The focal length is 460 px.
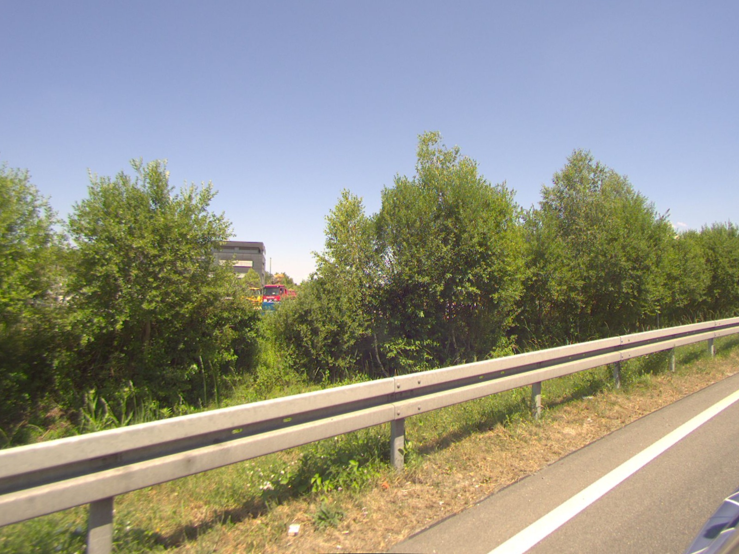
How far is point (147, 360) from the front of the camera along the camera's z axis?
11951 mm

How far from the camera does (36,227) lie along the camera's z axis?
11.0 metres

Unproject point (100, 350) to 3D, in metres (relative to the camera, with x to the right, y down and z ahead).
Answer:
(-7.73, 2.04, 13.24)

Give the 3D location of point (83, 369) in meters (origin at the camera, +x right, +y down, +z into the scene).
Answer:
(-8.33, 2.60, 13.45)

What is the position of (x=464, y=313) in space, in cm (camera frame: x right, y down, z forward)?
(403, 148, 1937)

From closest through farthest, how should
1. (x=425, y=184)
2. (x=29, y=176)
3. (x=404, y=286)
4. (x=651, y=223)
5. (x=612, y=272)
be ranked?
(x=29, y=176), (x=404, y=286), (x=425, y=184), (x=612, y=272), (x=651, y=223)

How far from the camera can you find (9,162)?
10.8m

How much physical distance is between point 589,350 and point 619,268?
17.1 feet

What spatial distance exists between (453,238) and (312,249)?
5.46 metres

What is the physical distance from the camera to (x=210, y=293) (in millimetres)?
11956

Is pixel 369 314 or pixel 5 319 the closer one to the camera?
pixel 5 319

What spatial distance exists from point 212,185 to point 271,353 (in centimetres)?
618

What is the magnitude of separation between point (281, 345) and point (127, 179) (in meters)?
7.44

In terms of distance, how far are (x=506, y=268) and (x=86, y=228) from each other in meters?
13.7

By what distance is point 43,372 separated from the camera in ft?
39.3

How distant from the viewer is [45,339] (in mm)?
12372

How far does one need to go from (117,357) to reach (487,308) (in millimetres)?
13054

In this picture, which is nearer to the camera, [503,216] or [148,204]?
[148,204]

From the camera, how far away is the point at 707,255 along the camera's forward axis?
29.6 metres

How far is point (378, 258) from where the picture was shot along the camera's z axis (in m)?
16.6

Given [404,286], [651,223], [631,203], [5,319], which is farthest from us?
[631,203]

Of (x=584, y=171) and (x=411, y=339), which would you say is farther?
(x=584, y=171)

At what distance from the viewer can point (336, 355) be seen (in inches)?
673
